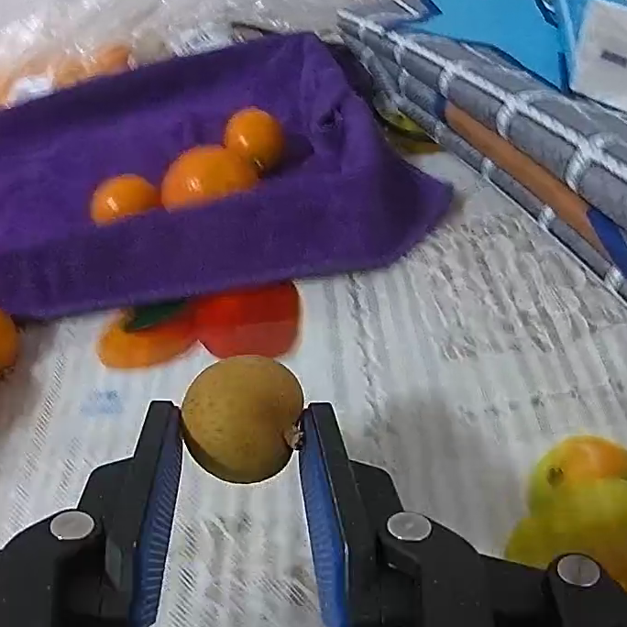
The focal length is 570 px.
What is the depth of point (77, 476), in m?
0.180
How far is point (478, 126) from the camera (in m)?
0.235
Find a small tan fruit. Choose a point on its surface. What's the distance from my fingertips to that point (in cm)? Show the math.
Where the fingertips would meet: pixel (244, 431), depth ≈ 12.9 cm
Small tan fruit: pixel (241, 407), depth ≈ 11.2 cm
Forward = object depth − fingertip depth = 11.2 − 12.9 = -1.7 cm
Right of the fingertips ≈ -0.1 cm
Down from the fingertips ≈ -1.0 cm
Straight-line distance = √(forward² + right² + down²) = √((-1.7)² + (-0.1)² + (-1.0)²) = 2.0 cm
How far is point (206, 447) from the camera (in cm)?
11.2
